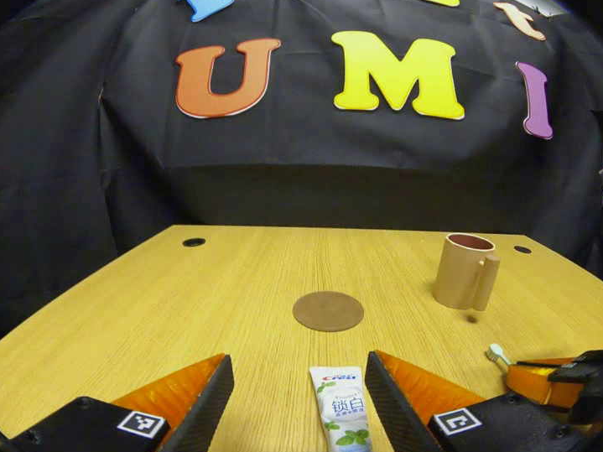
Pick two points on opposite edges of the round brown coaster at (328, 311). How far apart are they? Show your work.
Actual size: about 8.8 cm
Opposite edges: (293, 311), (364, 311)
Size in the image = 364 - 293 = 71 px
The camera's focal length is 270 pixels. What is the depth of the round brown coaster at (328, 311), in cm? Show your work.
Depth = focal length * actual size / size in the image = 270 * 8.8 / 71 = 33.5 cm
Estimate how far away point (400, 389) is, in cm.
9.9
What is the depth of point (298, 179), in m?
0.608
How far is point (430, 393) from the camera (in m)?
0.091
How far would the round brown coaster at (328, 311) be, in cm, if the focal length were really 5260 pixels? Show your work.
Depth = focal length * actual size / size in the image = 5260 * 8.8 / 71 = 651.9 cm
